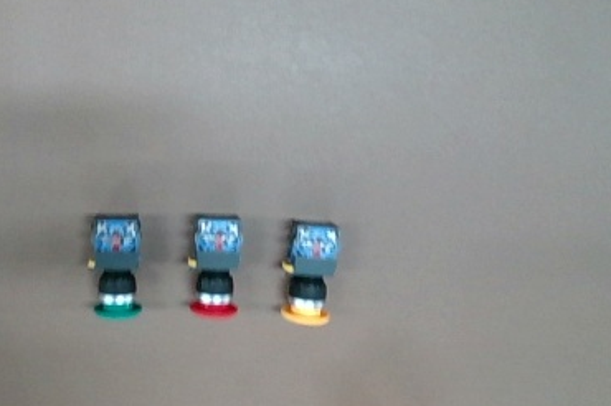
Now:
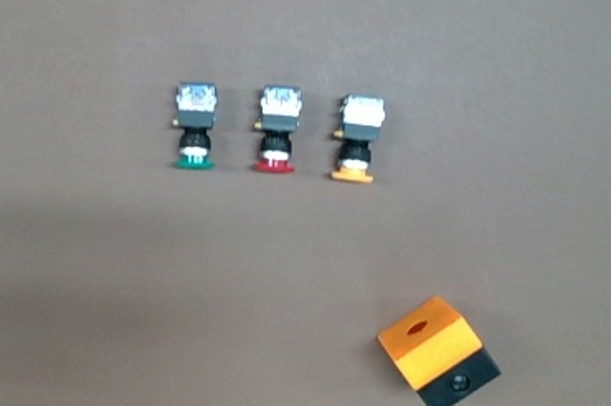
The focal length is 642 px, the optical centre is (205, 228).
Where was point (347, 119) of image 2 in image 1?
[298, 253]
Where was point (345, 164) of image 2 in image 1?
[297, 303]
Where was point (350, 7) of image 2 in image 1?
[297, 114]
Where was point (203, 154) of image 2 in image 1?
[129, 301]
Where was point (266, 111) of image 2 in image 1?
[201, 249]
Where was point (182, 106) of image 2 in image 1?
[99, 246]
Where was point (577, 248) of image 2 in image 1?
[553, 369]
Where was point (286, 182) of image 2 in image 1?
[228, 317]
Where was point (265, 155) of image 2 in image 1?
[202, 298]
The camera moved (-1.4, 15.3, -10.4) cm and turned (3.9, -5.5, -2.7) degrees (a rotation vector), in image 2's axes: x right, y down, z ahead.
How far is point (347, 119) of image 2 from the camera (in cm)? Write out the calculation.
Same point in image 1: (298, 253)
Lens distortion: small
Without the rotation = (298, 253) rotated by (-3.9, 5.5, 2.7) degrees = (360, 304)
Shift in y = 304 - 119 = 185 px
Pixels from centre = 304 - 228 = 76 px
Depth = (focal length × move down - pixels from centre × move ahead) / shift = (642 × 15.3 - 76 × (-10.4)) / 185 = (9822.6 - (-790.4)) / 185 = 10613 / 185 = 57.4 cm
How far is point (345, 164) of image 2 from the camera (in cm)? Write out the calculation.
Same point in image 1: (297, 303)
Lens distortion: small
Without the rotation = (297, 303) rotated by (-3.9, 5.5, 2.7) degrees = (357, 355)
Shift in y = 355 - 164 = 191 px
Pixels from centre = 355 - 228 = 127 px
Depth = (focal length × move down - pixels from centre × move ahead) / shift = (642 × 15.3 - 127 × (-10.4)) / 191 = (9822.6 - (-1320.8)) / 191 = 11143.4 / 191 = 58.3 cm
